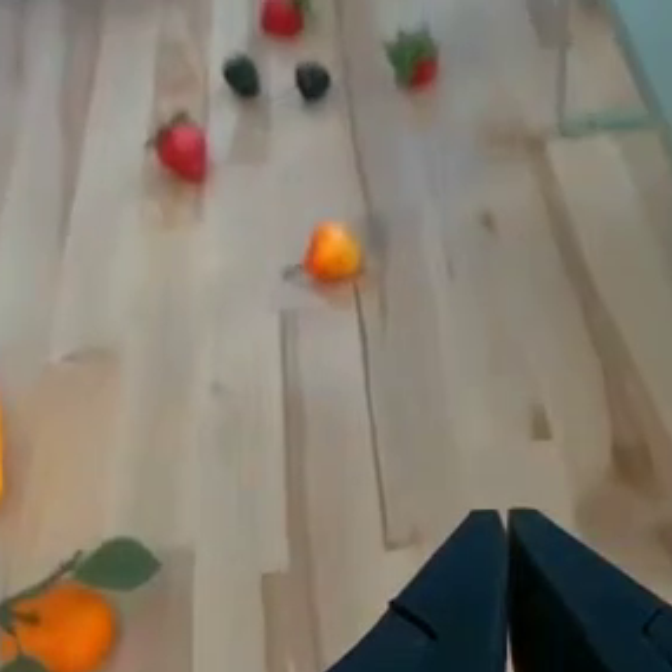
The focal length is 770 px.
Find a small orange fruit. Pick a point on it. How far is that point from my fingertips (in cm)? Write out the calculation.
Where the fingertips would meet: at (520, 552), depth ≈ 10.9 cm
Small orange fruit: at (64, 621), depth ≈ 31.2 cm
Forward = object depth - fingertip depth = 31.2 - 10.9 = 20.3 cm
Right of the fingertips ≈ -16.6 cm
Down from the fingertips ≈ 6.3 cm
Total distance = √(forward² + right² + down²) = √(20.3² + (-16.6)² + 6.3²) = 27.0 cm
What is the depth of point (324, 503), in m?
0.363
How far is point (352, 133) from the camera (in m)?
0.510
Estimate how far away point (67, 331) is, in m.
0.431
